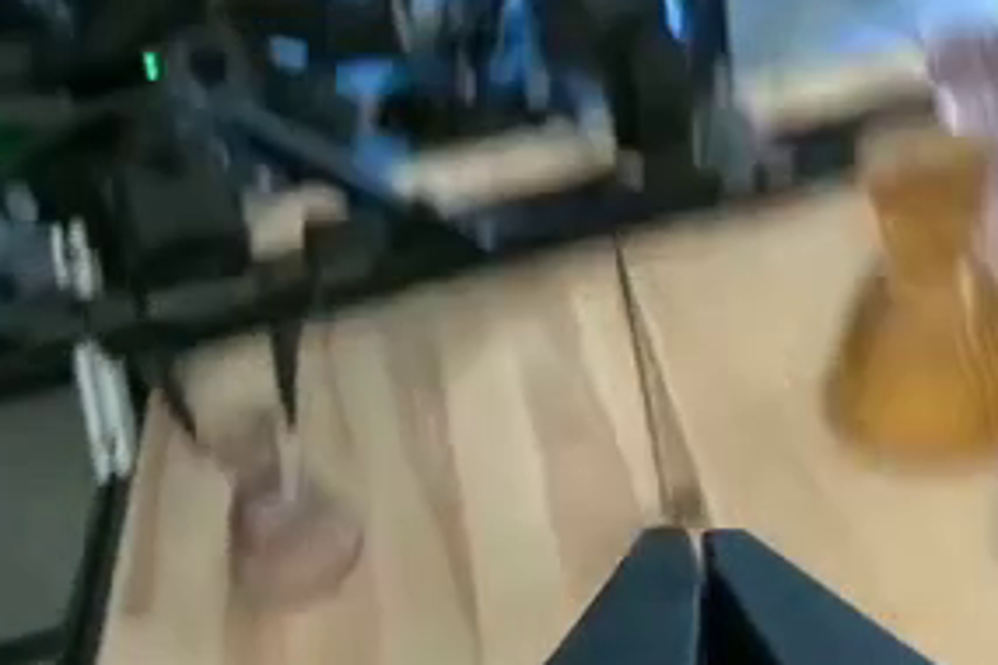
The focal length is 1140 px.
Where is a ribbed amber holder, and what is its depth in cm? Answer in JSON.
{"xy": [933, 390], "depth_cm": 34.9}
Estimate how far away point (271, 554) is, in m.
0.588
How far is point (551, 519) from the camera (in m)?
0.575
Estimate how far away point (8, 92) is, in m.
0.538
